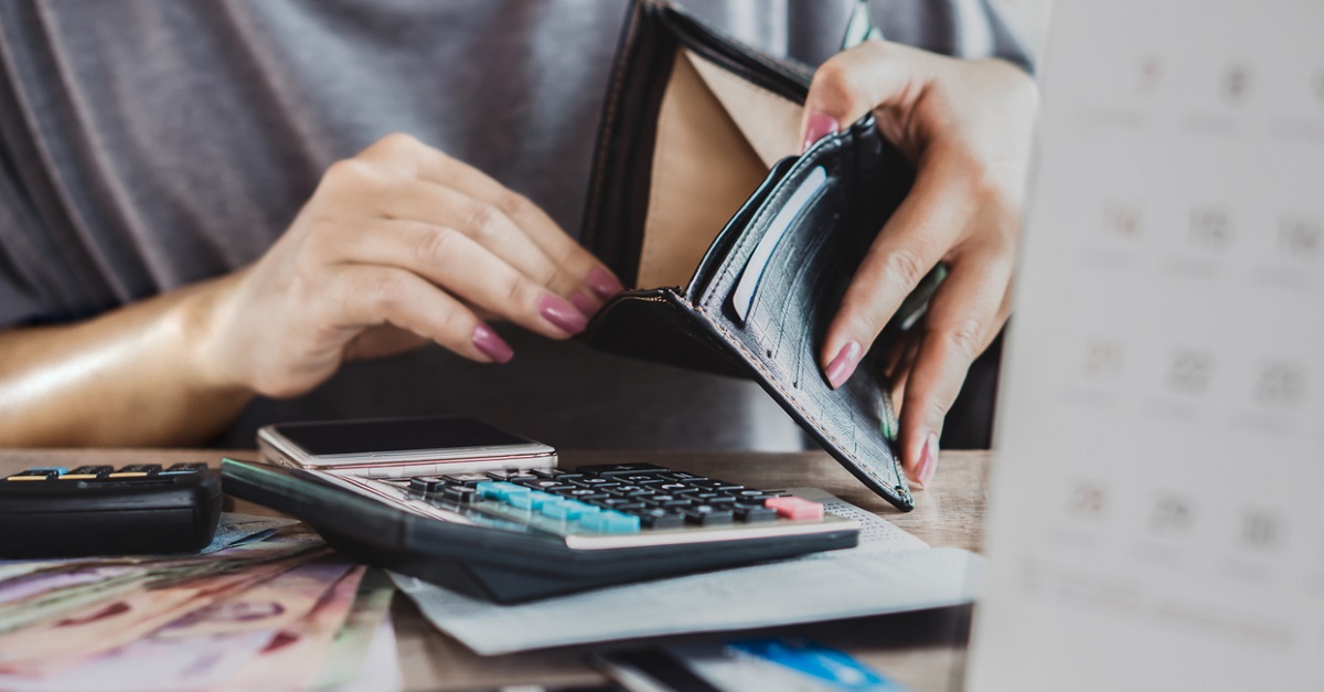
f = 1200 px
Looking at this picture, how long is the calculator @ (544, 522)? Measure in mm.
171

